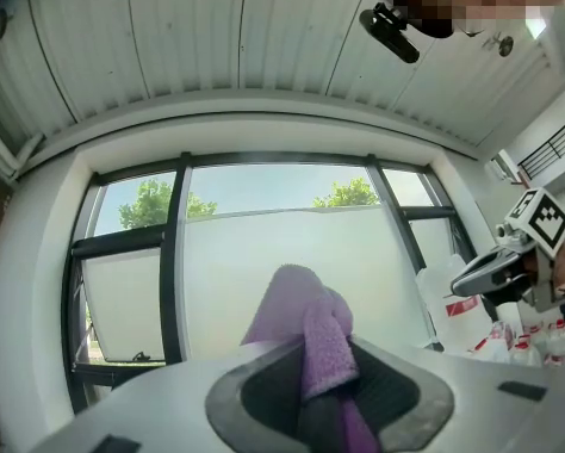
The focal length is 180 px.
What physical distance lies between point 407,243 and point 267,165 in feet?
4.535

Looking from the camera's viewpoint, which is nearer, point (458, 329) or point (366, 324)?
point (458, 329)

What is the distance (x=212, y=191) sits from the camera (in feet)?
4.658

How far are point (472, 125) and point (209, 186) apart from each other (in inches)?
131.43

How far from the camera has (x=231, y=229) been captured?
4.111 ft

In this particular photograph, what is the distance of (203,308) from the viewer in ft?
3.301

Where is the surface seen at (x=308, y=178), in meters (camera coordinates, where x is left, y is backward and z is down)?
(-0.216, -1.558, -0.429)

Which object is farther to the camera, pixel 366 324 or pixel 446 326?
pixel 366 324

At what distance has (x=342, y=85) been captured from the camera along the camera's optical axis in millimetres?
1315

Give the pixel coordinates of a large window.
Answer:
[274,254]

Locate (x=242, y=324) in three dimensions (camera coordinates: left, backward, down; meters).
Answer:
(0.252, -0.974, 0.564)

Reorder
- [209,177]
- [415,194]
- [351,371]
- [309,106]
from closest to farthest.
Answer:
[351,371] < [309,106] < [209,177] < [415,194]

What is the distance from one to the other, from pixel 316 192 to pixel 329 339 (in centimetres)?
147.5

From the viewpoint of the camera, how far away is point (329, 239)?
49.78 inches

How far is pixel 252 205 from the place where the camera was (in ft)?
4.524

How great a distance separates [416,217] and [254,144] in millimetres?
1616

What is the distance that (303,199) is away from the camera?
1440mm

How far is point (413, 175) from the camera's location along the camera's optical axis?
71.54 inches
